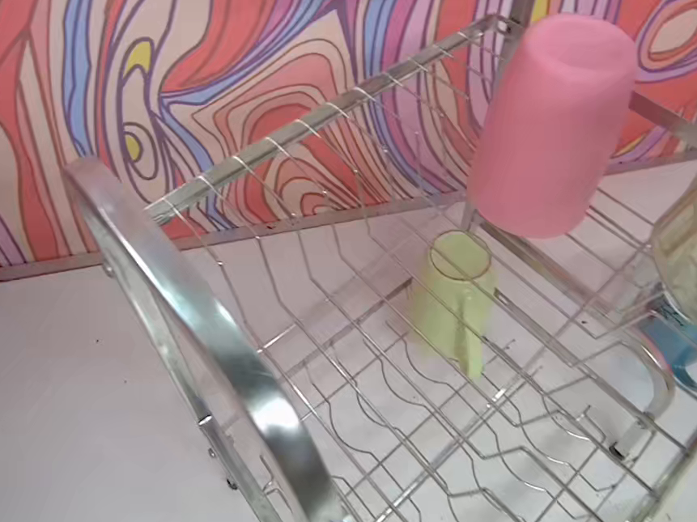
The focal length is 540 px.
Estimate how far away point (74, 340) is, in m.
0.62
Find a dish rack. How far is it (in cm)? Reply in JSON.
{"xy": [426, 484], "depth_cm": 53.1}
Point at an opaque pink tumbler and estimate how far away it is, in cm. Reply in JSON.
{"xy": [566, 82], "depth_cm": 27.3}
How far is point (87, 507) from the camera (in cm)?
51.7
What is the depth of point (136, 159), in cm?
63.8
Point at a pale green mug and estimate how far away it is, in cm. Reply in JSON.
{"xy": [452, 288], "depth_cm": 48.1}
